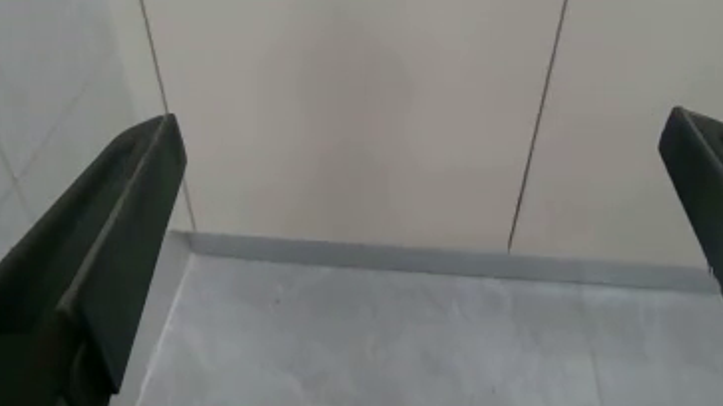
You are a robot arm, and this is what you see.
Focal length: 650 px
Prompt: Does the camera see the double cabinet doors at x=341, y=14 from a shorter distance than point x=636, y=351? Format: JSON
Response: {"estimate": true}

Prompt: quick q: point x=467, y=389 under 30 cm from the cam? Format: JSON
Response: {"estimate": false}

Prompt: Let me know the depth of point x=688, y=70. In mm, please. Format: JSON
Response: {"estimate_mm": 605}

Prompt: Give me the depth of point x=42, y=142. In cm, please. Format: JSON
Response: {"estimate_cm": 53.0}

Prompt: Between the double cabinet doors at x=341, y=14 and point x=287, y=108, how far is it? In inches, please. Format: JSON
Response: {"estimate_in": 4.8}

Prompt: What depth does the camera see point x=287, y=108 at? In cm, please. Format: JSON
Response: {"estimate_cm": 66.6}

